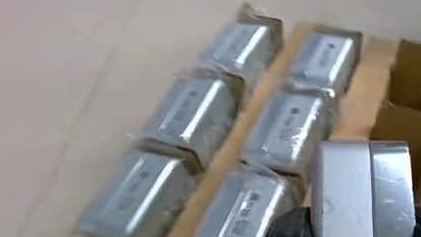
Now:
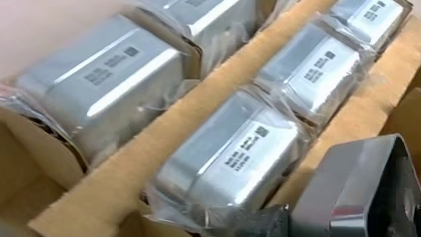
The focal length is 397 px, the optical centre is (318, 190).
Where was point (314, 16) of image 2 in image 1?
[276, 82]
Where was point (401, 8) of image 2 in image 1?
[351, 40]
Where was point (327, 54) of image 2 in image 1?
[292, 111]
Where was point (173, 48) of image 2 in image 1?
[174, 158]
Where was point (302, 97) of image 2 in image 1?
[280, 156]
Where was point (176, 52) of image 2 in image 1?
[177, 161]
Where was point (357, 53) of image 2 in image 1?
[318, 99]
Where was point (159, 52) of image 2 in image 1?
[164, 166]
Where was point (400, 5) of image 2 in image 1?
[349, 37]
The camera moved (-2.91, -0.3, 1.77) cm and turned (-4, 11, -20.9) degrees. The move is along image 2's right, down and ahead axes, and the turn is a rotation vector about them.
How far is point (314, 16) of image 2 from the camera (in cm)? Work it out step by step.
Match in image 1: (276, 82)
Lens distortion: small
Without the rotation = (276, 82) rotated by (4, -11, 20.9) degrees = (246, 26)
Parallax in x = 246 - 314 = -68 px
Pixels from centre = 246 - 318 = -72 px
Depth = (focal length * move right - pixels from centre * move ahead) / parallax = (397 * (-2.91) - (-72) * 1.77) / (-68) = (-1155.27 - (-127.44)) / (-68) = -1027.83 / (-68) = 15.1 cm
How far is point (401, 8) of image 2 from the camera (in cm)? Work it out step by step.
Match in image 1: (351, 40)
Lens distortion: small
Without the rotation = (351, 40) rotated by (4, -11, 20.9) degrees = (334, 18)
Parallax in x = 334 - 401 = -67 px
Pixels from centre = 334 - 318 = 16 px
Depth = (focal length * move right - pixels from centre * move ahead) / parallax = (397 * (-2.91) - 16 * 1.77) / (-67) = (-1155.27 - 28.32) / (-67) = -1183.59 / (-67) = 17.7 cm
